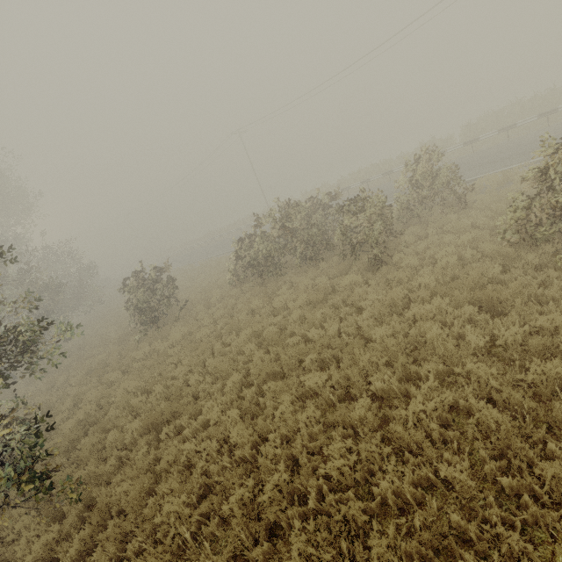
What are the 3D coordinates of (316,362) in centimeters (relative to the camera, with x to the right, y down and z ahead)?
(98, 224, 775)

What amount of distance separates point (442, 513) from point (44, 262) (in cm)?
3191

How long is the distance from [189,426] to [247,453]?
2567 mm

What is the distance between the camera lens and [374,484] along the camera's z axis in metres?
4.36

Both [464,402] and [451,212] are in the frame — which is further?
[451,212]

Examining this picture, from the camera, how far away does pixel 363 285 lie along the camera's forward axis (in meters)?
9.84

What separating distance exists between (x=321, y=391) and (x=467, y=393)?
9.38 ft

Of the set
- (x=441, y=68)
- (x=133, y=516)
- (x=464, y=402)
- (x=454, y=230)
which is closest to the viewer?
(x=464, y=402)

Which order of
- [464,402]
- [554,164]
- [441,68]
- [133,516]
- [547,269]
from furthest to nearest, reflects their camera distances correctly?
[441,68] → [547,269] → [554,164] → [133,516] → [464,402]

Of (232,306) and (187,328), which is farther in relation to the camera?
(232,306)

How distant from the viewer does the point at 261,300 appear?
12273mm

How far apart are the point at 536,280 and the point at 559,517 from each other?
4947mm

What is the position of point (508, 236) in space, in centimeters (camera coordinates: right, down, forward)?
(614, -120, 757)

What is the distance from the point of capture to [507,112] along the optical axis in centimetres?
2419

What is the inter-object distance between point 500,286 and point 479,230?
4570mm

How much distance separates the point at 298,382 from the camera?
6688 mm

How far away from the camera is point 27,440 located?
5195mm

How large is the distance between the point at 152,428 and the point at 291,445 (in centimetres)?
433

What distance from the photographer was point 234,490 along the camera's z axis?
4.70 meters

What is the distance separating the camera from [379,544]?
329 cm

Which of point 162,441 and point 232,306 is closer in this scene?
point 162,441

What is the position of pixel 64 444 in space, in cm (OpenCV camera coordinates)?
(-658, 498, 855)
